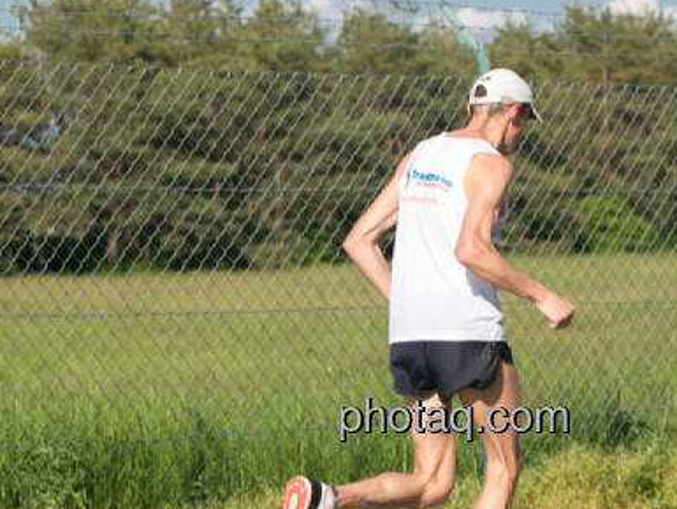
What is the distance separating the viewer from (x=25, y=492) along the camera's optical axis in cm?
847

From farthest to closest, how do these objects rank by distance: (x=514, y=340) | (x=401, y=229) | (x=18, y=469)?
(x=514, y=340) > (x=18, y=469) > (x=401, y=229)

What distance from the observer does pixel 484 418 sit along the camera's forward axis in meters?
6.12

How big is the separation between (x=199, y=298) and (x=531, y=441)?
6.94 ft

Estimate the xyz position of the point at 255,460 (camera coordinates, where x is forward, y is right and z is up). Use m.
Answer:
(9.10, -0.44, -1.11)

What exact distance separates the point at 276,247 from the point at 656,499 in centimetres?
260

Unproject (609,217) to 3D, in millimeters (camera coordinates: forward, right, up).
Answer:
(10556, 1723, 236)

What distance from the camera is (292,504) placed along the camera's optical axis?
6.16m

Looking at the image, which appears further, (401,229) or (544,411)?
(544,411)

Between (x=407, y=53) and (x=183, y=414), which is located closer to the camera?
(x=183, y=414)

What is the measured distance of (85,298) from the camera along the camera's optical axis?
31.0 ft

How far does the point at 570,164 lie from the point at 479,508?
450 centimetres

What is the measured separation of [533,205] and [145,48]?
1634 centimetres

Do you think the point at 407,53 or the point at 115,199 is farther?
the point at 407,53

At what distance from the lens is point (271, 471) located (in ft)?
29.8

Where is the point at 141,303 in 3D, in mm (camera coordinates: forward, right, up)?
(9499, -1099, -277)

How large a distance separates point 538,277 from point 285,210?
86.5 inches

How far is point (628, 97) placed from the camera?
10.6m

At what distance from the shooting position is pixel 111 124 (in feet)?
31.4

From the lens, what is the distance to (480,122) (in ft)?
20.4

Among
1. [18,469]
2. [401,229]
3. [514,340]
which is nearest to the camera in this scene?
[401,229]

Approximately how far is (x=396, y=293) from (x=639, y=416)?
4397 millimetres

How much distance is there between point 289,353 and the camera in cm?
1463
